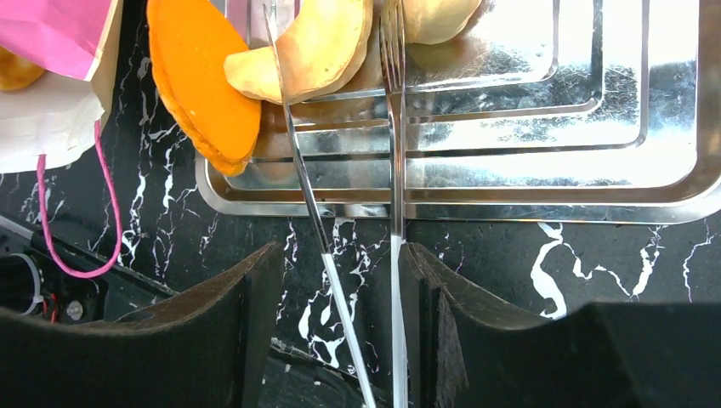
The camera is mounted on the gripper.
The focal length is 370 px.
Is the fingertip distance to the paper bag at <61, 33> shorter than 400 millimetres? Return a boolean. True
How far sideways must you move the gripper to be aligned with the metal tray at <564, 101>? 129 millimetres to the right
How much reach is still needed along the approach axis to get level with the metal tray? 100 millimetres
Work out how far the gripper fingertips are from the orange fake bread at <21, 72>. 363 millimetres
From the fingertips, how far forward (along the gripper axis) is the orange-brown fake bread at <196, 38>? 158 millimetres
State the lateral offset of the orange-brown fake bread at <196, 38> with respect to the gripper tips. 96 millimetres to the left
